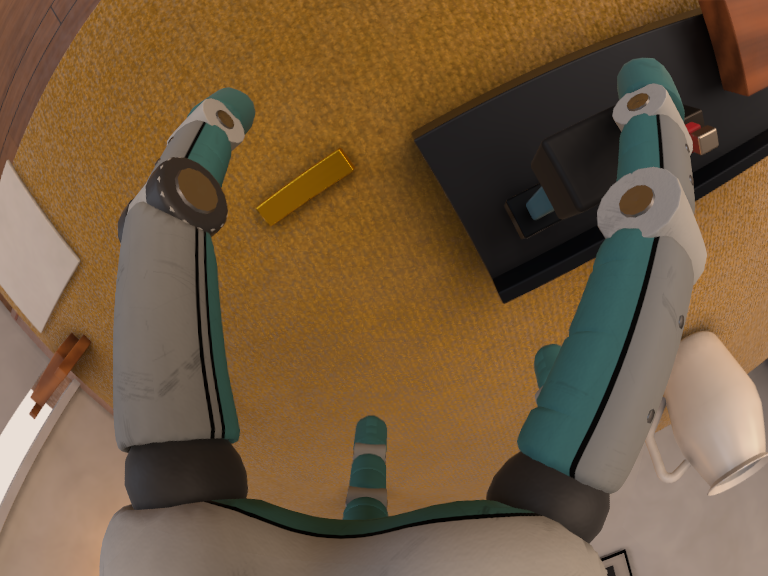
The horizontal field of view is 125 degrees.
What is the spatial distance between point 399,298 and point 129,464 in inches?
13.77

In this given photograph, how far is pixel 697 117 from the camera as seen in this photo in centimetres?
17.8

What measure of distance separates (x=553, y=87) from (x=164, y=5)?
0.346 m

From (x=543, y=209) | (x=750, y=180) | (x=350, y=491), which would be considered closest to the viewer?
(x=350, y=491)

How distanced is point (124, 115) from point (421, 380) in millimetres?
474

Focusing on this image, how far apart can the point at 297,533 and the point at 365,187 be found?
30.1cm

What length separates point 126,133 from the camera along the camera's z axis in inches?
10.66

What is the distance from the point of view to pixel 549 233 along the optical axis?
0.949ft

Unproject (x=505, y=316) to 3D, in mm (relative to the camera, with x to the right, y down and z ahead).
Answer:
(141, 33, 393)

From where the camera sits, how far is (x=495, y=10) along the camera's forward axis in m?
0.217

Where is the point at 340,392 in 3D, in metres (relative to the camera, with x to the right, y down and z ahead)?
(-0.060, 0.145, 0.472)

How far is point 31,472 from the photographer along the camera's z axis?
3.799 feet

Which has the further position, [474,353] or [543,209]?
[474,353]

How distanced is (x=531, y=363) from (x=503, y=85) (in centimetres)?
34.4

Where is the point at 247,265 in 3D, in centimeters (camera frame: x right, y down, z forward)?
(-14.7, -2.4, 36.0)

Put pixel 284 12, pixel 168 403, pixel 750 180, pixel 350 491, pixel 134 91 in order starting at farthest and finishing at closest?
pixel 750 180
pixel 134 91
pixel 284 12
pixel 350 491
pixel 168 403

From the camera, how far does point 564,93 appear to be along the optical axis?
22.0 cm

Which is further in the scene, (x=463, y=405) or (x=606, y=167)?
(x=463, y=405)

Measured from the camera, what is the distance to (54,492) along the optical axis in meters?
1.236

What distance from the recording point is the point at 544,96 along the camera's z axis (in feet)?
0.733

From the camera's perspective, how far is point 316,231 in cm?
33.7

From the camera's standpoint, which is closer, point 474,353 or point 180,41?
point 180,41

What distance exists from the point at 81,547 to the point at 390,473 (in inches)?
93.13
